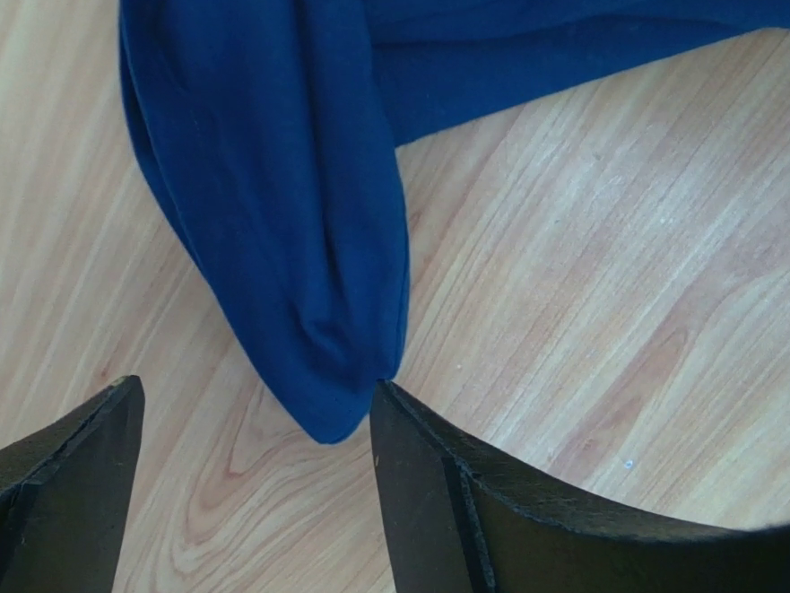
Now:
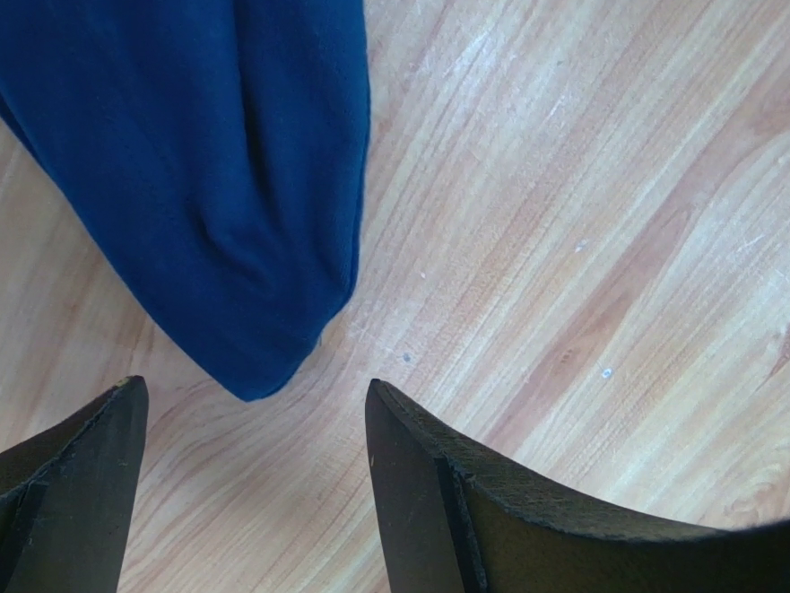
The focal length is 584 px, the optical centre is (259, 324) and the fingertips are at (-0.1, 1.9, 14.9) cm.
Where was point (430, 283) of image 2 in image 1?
[466, 373]
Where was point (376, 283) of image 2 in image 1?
[423, 371]
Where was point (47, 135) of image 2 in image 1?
[199, 237]
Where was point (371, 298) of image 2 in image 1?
[419, 381]
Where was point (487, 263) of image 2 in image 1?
[511, 361]
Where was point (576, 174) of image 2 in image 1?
[579, 299]
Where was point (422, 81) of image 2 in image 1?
[454, 231]
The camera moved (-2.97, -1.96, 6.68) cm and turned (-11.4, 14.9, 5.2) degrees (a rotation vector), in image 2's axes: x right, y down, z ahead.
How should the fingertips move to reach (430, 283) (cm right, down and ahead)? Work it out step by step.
Same point in image 1: (466, 373)
Lens distortion: small
With the camera's turn undone = (466, 373) rotated by (11.4, -14.9, -5.2) degrees = (305, 245)
Shift in x = 305 - 430 = -125 px
Pixels from centre = 305 - 259 = 46 px
Depth = (focal length * move right - pixels from centre * move ahead) / shift = (584 * (-2.97) - 46 * 6.68) / (-125) = (-1734.48 - 307.28) / (-125) = -2041.76 / (-125) = 16.3 cm
Right of the camera = (x - centre x) * depth / focal length = (430 - 259) * 16.3 / 584 = 4.8 cm
Down from the camera = (y - centre y) * depth / focal length = (283 - 324) * 16.3 / 584 = -1.1 cm
Offset = (right, down, depth) - fingertips = (4.8, -1.1, 16.3) - (-0.1, 1.9, 14.9) = (4.9, -3.0, 1.4) cm
Would closing now pinch that exact spot? no
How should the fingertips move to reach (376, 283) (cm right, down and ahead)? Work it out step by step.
Same point in image 1: (423, 371)
Lens distortion: small
With the camera's turn undone = (423, 371) rotated by (11.4, -14.9, -5.2) degrees = (265, 246)
Shift in x = 265 - 376 = -111 px
Pixels from centre = 265 - 259 = 6 px
Depth = (focal length * move right - pixels from centre * move ahead) / shift = (584 * (-2.97) - 6 * 6.68) / (-111) = (-1734.48 - 40.08) / (-111) = -1774.56 / (-111) = 16.0 cm
Right of the camera = (x - centre x) * depth / focal length = (376 - 259) * 16.0 / 584 = 3.2 cm
Down from the camera = (y - centre y) * depth / focal length = (283 - 324) * 16.0 / 584 = -1.1 cm
Offset = (right, down, depth) - fingertips = (3.2, -1.1, 16.0) - (-0.1, 1.9, 14.9) = (3.3, -3.0, 1.1) cm
Would closing now pinch that exact spot? no
